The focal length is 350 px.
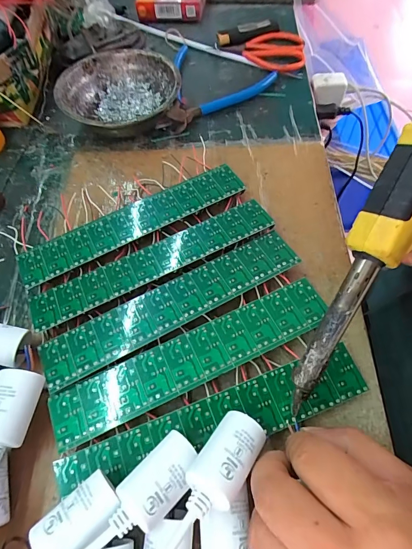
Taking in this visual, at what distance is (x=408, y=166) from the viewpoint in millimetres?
190

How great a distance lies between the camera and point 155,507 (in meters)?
0.175

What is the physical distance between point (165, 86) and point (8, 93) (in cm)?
16.5

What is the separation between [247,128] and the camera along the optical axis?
1.231 feet

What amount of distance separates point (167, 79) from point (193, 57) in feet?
0.298

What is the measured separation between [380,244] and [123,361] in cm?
18.0

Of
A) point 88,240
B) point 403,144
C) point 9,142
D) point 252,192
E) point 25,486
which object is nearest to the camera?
point 403,144

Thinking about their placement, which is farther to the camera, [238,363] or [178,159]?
[178,159]

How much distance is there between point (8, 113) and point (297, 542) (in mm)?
451

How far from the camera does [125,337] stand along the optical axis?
0.248m

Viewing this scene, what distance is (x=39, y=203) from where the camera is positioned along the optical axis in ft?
1.116

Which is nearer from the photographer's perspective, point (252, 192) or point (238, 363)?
point (238, 363)

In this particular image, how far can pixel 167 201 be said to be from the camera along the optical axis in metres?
0.310

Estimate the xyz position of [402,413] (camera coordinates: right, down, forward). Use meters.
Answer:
(0.129, 0.091, 0.227)

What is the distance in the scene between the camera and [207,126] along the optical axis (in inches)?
14.89

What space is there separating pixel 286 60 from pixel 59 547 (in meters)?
0.496

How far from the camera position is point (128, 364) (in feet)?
0.795

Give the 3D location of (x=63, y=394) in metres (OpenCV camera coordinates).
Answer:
(-0.096, 0.081, 0.234)

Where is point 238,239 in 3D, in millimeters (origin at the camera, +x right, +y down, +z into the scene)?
(27, -29, 284)

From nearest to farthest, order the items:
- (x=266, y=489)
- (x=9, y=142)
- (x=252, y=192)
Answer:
(x=266, y=489) < (x=252, y=192) < (x=9, y=142)

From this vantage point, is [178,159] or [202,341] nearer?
[202,341]

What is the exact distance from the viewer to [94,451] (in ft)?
0.714

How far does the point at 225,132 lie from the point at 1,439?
1.092 ft
